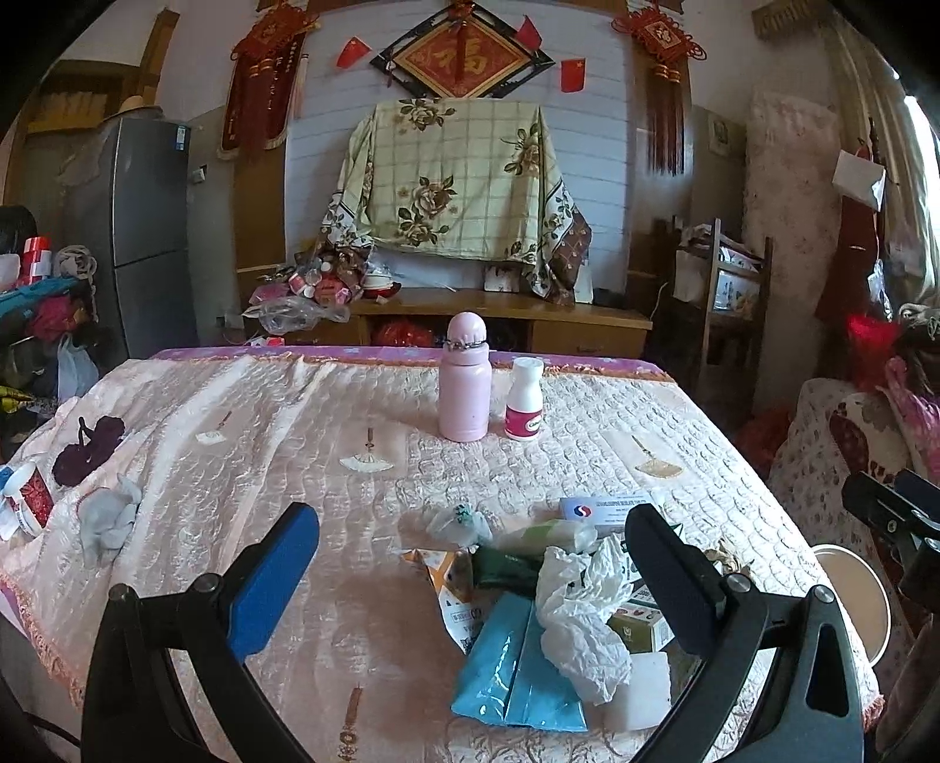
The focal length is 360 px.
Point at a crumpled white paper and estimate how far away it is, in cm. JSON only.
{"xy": [579, 611], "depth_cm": 19.5}
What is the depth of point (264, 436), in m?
0.463
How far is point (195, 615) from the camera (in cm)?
4.7
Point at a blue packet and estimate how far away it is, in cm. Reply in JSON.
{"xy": [512, 675], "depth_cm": 17.7}
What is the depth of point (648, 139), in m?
1.278
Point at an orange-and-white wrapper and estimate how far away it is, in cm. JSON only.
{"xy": [450, 578], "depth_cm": 24.3}
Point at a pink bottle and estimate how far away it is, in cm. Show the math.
Pixel: (465, 382)
Opposite edges: (464, 442), (466, 311)
Size in the image = √((466 - 464)² + (442 - 311)²) = 131 px
Actual size ≈ 17.1 cm
Depth = focal length · actual size / size in the image = 360 · 17.1 / 131 = 47.0 cm
